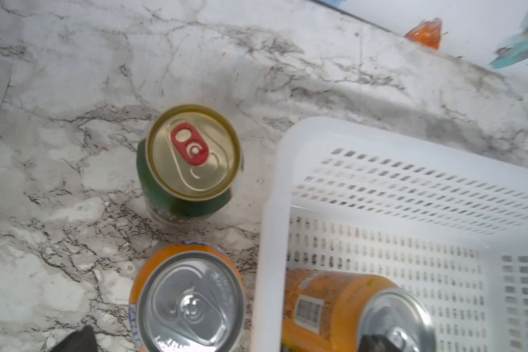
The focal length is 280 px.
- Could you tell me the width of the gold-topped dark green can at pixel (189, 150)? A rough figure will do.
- 2 in, roughly.
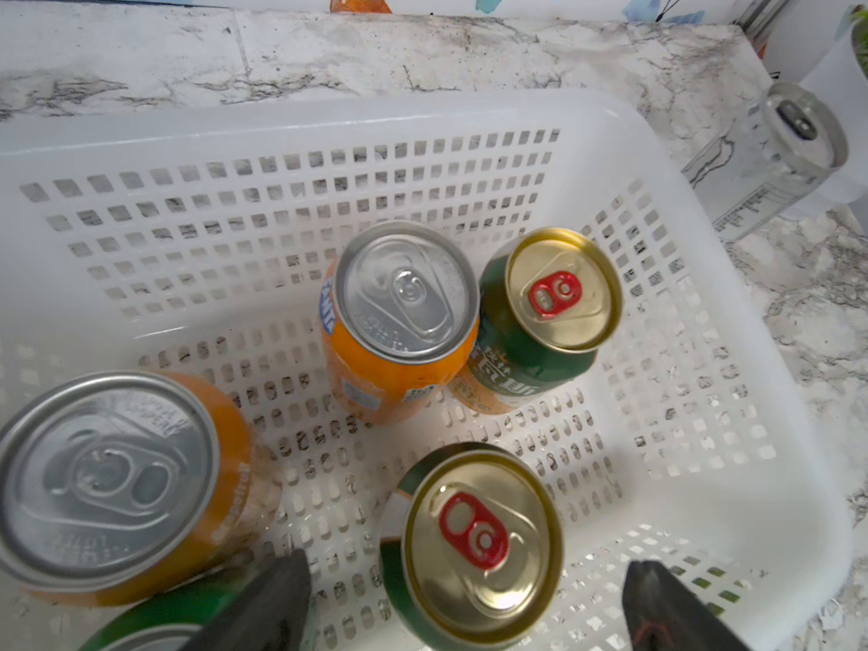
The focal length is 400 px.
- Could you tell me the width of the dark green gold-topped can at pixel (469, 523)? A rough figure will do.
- 2 in, roughly.
